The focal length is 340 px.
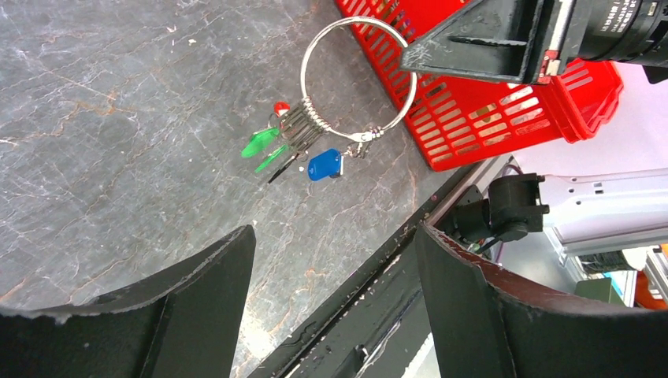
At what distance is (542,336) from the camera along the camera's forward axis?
5.7 cm

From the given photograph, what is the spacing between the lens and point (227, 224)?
367 millimetres

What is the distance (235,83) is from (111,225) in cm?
21.9

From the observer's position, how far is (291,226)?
411 mm

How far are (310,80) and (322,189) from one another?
0.551 feet

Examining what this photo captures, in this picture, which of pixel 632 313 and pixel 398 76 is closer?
pixel 632 313

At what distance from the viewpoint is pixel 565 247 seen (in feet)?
2.570

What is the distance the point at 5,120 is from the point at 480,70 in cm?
38.4

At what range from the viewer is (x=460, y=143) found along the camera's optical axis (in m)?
0.527

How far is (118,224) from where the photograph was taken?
31.0 centimetres

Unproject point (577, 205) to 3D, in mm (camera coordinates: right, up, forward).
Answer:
(312, -20, 442)

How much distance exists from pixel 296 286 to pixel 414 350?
191 millimetres

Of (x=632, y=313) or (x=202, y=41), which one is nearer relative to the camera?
(x=632, y=313)

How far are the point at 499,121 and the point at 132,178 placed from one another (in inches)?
17.67

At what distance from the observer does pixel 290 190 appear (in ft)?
1.390

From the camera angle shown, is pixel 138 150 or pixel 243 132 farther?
pixel 243 132

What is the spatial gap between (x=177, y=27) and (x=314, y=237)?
0.302m

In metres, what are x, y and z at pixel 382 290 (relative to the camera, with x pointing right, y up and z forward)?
(0.058, -0.135, 0.456)

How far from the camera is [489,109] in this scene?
1.551 feet

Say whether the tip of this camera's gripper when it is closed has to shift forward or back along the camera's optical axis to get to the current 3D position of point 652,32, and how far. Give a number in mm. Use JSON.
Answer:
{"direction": "forward", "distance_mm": 65}

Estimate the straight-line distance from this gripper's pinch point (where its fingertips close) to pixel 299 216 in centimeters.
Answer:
27.5

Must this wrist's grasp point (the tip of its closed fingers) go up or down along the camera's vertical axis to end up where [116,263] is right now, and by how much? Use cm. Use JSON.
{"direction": "down", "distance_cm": 4.7}

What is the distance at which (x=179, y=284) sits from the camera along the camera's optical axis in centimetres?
8.2

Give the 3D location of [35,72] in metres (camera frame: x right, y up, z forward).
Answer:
(-0.278, 0.108, 0.309)

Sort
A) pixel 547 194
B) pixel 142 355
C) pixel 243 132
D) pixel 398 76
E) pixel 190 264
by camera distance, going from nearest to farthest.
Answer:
pixel 142 355 → pixel 190 264 → pixel 243 132 → pixel 547 194 → pixel 398 76

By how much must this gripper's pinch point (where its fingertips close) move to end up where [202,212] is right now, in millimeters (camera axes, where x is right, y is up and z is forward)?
(-141, -5, 206)

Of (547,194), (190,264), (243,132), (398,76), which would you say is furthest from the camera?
(398,76)
